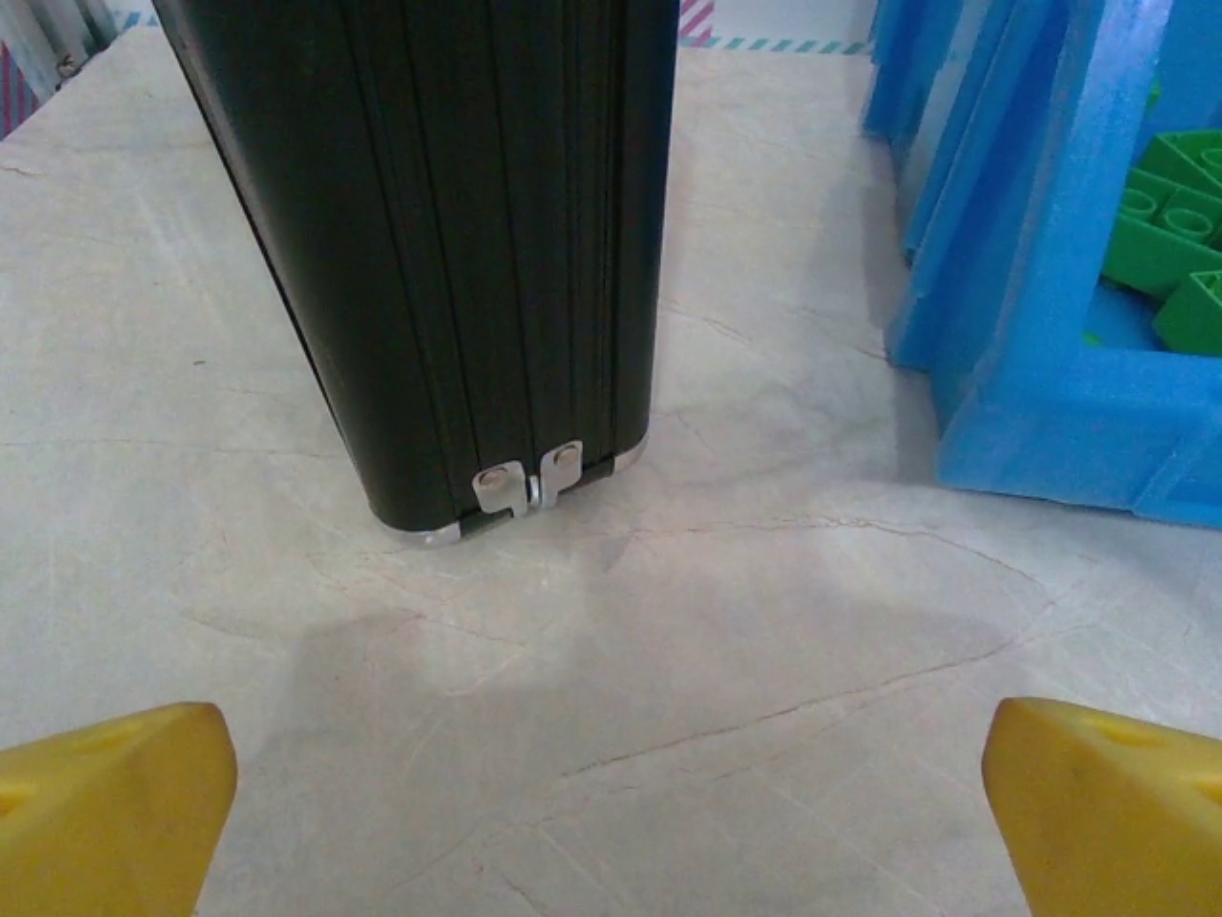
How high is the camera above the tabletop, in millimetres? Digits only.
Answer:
152
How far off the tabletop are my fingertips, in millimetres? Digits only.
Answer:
58
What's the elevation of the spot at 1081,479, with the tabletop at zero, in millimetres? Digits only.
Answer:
27
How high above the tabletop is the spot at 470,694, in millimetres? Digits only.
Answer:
0
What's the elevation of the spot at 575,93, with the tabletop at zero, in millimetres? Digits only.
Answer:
104
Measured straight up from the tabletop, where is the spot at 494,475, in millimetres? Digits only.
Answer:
31
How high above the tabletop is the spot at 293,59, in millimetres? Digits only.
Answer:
114
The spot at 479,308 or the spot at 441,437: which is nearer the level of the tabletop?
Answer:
spot at 441,437
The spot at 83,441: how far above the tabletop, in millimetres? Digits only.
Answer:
0
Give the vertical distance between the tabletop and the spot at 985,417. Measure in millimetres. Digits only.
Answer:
44
